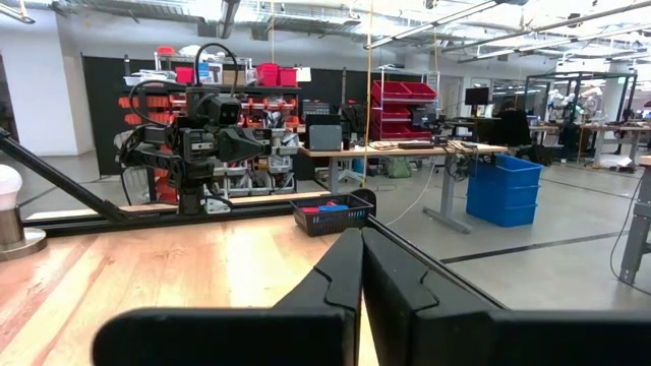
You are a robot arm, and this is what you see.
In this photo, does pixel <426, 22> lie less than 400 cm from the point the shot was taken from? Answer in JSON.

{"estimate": false}

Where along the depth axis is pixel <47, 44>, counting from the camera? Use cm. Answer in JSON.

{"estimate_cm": 395.7}

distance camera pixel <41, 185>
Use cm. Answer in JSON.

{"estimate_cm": 358.6}

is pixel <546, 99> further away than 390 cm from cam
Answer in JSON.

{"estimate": true}

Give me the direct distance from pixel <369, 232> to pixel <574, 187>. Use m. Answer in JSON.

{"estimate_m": 5.494}

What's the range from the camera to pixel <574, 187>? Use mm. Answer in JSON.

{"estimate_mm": 4454}

